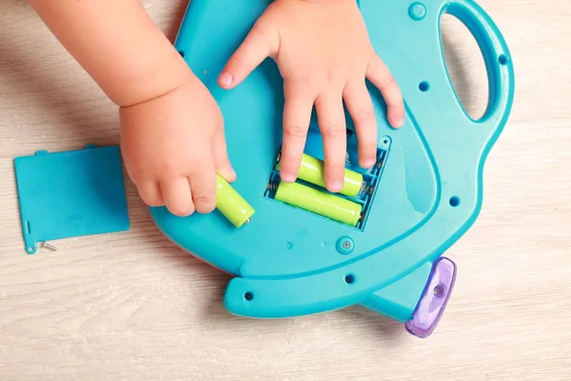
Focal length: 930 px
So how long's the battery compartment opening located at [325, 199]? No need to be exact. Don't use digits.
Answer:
Six centimetres.
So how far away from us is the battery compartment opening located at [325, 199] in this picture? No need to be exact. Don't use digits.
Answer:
Fifty centimetres.
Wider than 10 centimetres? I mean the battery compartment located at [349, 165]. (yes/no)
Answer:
No.
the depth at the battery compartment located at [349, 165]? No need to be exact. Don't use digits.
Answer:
Fifty-one centimetres.
